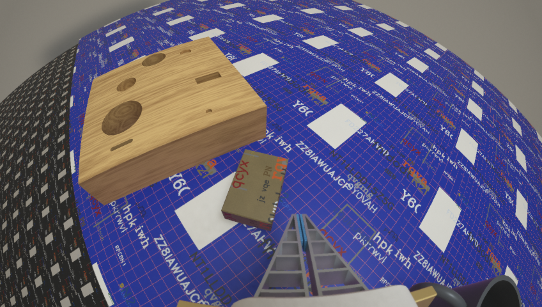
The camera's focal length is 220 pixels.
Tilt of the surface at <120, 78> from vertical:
89 degrees
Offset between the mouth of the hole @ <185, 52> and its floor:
0.005m
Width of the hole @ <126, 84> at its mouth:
0.030m
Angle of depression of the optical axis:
54 degrees
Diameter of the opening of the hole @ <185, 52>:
0.017m
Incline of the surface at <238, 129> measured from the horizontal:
90 degrees
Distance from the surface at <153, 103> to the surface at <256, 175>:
0.138m
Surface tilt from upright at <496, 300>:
0 degrees
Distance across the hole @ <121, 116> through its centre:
0.053m
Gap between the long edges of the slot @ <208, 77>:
0.013m
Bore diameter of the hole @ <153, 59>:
0.038m
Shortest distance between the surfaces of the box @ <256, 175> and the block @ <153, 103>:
0.020m
